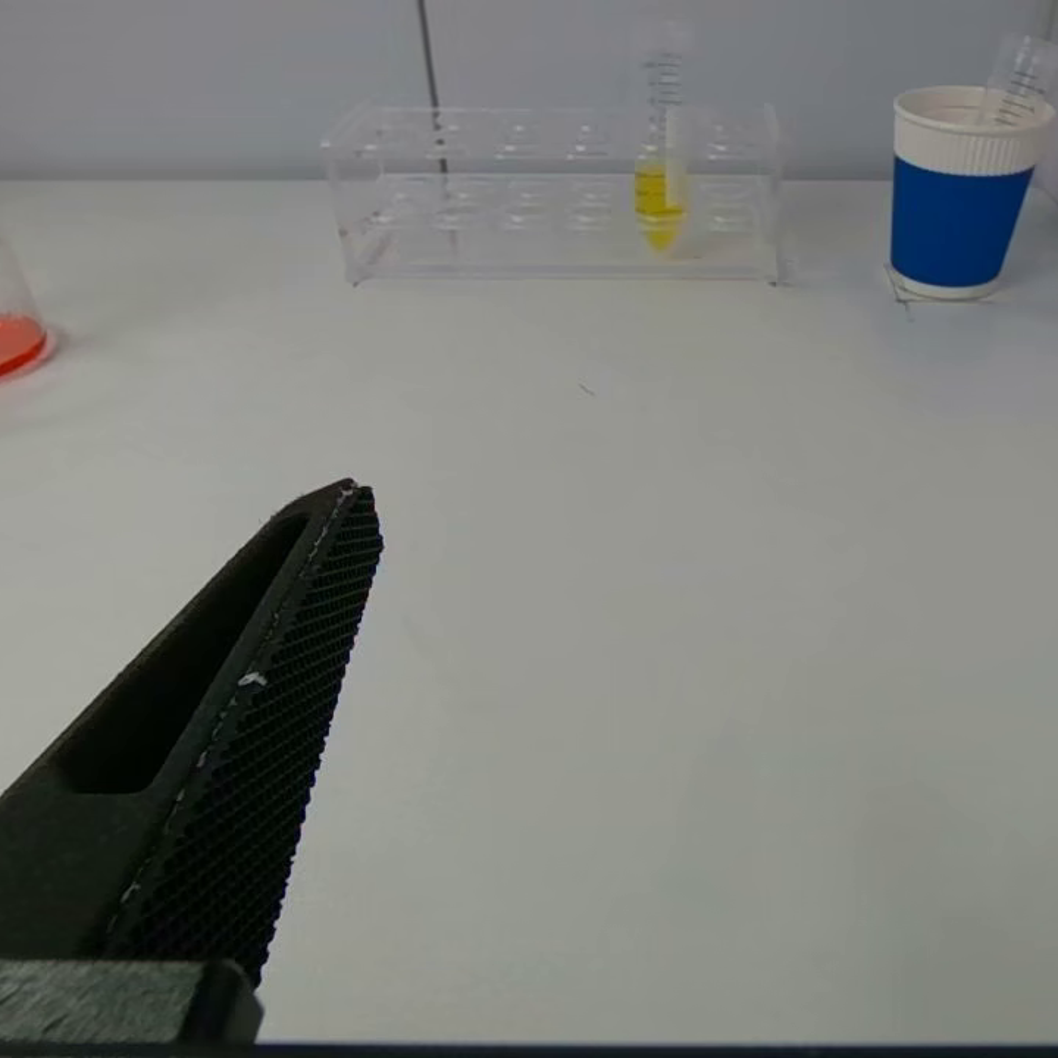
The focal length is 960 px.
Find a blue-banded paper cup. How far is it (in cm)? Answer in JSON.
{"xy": [961, 163], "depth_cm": 45.4}
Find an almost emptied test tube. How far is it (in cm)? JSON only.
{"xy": [1007, 105], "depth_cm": 48.7}
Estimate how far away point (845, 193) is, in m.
0.637
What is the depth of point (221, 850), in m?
0.081
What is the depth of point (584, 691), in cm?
29.1
